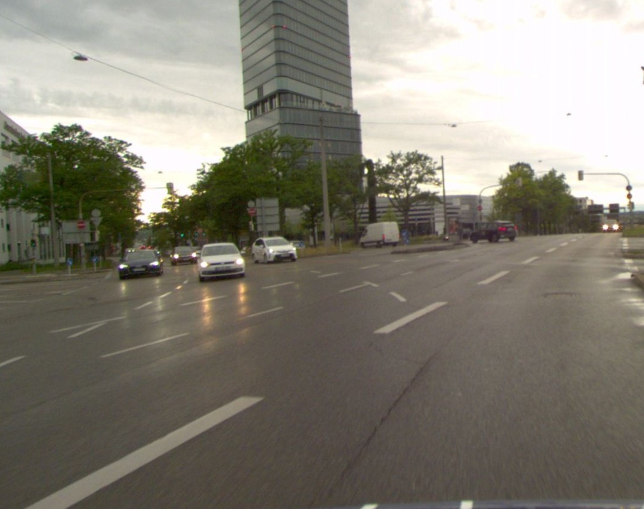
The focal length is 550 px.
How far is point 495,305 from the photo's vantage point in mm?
10172

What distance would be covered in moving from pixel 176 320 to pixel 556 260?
12.4 m

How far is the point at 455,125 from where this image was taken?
145 ft

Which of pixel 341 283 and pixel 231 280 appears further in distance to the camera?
pixel 231 280

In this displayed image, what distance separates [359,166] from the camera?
250 ft

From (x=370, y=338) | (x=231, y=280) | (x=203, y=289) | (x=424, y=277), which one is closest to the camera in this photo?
(x=370, y=338)

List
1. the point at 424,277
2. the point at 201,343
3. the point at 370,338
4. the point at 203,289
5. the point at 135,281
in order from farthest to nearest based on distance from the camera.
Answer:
the point at 135,281 → the point at 203,289 → the point at 424,277 → the point at 201,343 → the point at 370,338

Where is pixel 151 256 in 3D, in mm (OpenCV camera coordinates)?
(-8454, -4, 32945)

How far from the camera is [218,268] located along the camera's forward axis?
22547 millimetres

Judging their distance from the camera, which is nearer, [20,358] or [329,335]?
[329,335]

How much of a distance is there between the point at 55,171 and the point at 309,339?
6021cm

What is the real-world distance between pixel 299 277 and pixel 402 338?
12.9 metres

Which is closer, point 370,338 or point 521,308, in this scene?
point 370,338

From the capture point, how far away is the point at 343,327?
30.7 feet

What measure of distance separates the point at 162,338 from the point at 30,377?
90.7 inches

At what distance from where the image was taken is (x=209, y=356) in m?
8.18

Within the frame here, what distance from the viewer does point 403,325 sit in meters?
9.09

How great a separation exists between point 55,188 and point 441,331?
6026 centimetres

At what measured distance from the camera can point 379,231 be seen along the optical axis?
5778 cm

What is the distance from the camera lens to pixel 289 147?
195 feet

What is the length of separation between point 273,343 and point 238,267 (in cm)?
1436

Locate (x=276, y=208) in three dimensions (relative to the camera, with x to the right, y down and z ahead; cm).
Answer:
(-345, -430, 5336)

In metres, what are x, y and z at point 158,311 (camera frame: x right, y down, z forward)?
(-3.48, 1.29, 14.23)
